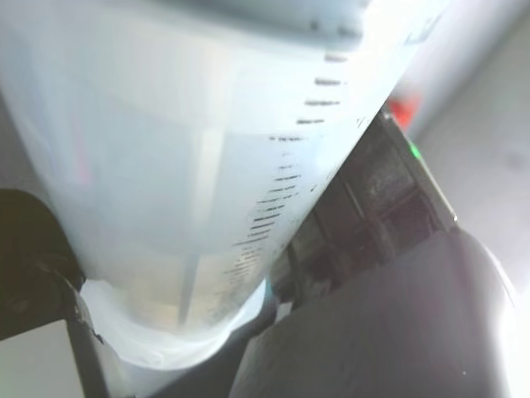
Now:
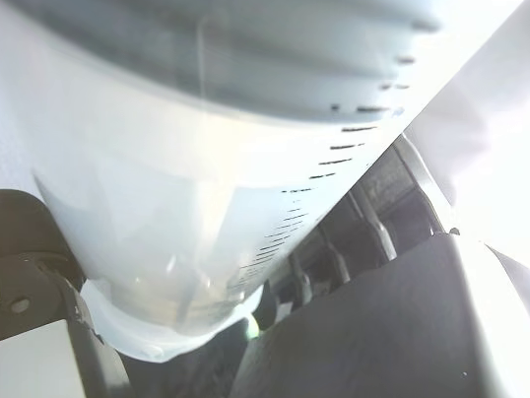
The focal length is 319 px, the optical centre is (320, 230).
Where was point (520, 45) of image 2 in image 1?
out of view
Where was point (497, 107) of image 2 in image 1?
out of view
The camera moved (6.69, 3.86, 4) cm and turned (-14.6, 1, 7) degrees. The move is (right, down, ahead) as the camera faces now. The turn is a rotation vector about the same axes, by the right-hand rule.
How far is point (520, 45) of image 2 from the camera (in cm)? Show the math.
Same point in image 1: out of view, so can't triangulate
Estimated depth ≈ 29.3 cm
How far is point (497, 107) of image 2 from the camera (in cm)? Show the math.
Same point in image 1: out of view, so can't triangulate
Estimated depth ≈ 33.1 cm
